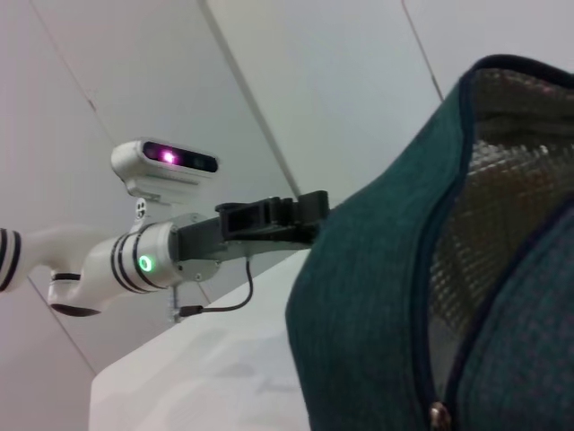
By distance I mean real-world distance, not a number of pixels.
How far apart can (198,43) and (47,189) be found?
0.53 metres

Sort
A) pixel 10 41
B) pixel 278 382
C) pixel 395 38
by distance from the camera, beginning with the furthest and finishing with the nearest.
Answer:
pixel 10 41
pixel 395 38
pixel 278 382

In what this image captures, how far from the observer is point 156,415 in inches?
22.32

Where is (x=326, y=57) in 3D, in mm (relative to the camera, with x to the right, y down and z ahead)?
(55, -268, 910)

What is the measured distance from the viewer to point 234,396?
21.00 inches

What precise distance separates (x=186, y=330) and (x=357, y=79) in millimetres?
465

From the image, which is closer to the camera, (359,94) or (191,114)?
(359,94)

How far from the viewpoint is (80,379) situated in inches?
58.08

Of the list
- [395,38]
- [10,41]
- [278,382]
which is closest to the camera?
[278,382]

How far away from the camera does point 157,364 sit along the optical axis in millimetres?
685

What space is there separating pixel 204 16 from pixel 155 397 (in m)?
1.04

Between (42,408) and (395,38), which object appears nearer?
(395,38)

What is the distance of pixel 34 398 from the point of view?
4.780 feet

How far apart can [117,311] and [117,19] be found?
2.437 ft

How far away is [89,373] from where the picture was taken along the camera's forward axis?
1.48 m

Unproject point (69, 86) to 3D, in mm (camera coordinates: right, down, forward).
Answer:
(-542, -316, 1327)

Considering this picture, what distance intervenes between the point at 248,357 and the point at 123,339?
0.99 metres

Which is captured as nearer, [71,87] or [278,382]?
[278,382]

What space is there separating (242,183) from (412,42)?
845 mm

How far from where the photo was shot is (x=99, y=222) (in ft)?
4.61

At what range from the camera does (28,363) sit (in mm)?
1432

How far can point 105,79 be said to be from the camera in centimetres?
134.1

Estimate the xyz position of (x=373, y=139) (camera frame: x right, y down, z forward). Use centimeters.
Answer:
(13.7, -13.3, 92.9)
